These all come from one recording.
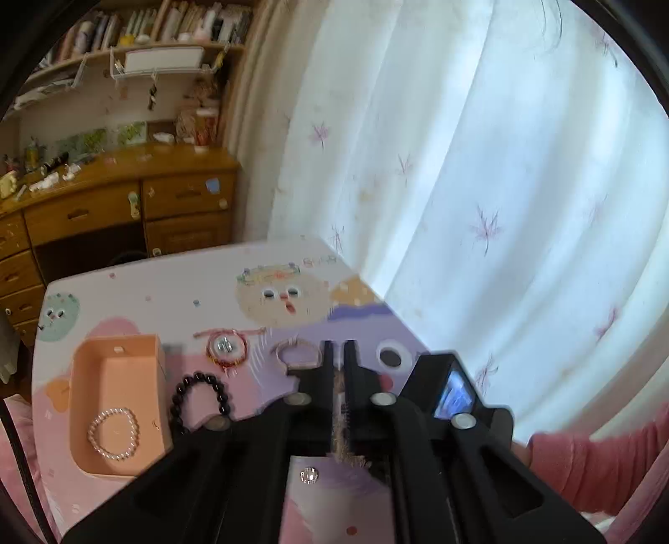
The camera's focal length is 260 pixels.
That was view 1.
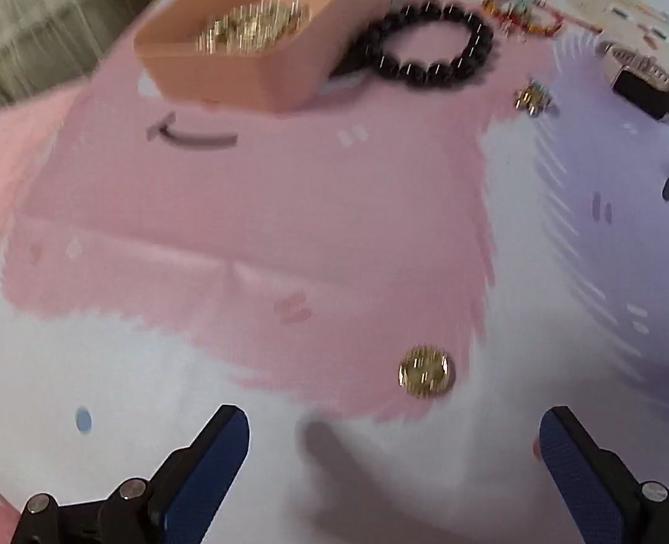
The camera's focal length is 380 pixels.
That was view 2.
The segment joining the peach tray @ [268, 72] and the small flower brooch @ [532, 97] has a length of 148 mm.
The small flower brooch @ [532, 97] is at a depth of 184 mm.
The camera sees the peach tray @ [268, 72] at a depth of 183 mm.
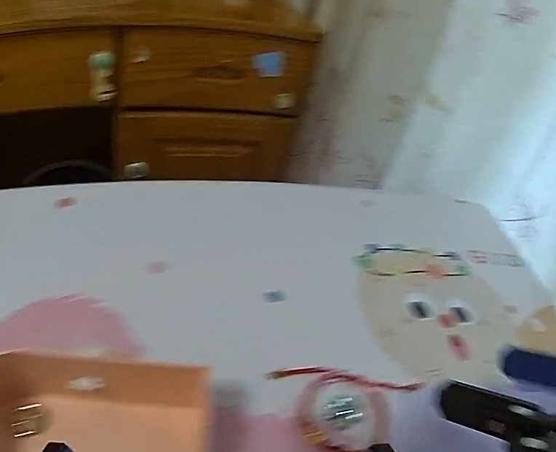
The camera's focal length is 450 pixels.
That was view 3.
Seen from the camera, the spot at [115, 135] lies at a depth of 786 mm.
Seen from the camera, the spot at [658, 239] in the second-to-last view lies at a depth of 143 mm.
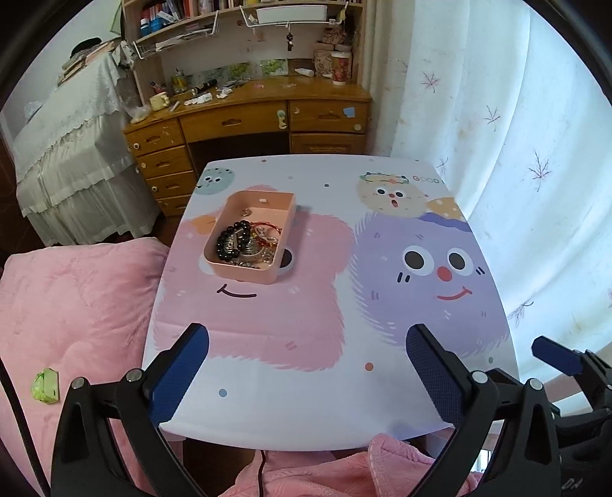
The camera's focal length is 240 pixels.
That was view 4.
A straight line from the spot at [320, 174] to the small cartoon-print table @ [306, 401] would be 490 mm long.
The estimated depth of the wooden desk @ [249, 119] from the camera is 857 mm.
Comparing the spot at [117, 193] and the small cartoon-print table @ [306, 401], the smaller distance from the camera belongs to the small cartoon-print table @ [306, 401].
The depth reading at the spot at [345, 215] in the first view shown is 551 mm.
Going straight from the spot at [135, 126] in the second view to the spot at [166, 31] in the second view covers 82 mm.
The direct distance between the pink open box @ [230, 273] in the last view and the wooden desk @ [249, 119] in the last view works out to 794 mm.
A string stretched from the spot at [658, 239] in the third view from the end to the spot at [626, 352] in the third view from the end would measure 68 mm.
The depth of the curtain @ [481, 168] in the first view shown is 284 mm.
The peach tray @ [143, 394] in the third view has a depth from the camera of 229 mm.
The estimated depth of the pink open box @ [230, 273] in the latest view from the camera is 378 mm.
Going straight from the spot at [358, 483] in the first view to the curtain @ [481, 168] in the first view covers 436 mm.
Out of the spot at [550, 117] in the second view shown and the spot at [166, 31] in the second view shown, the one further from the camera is the spot at [166, 31] in the second view shown.
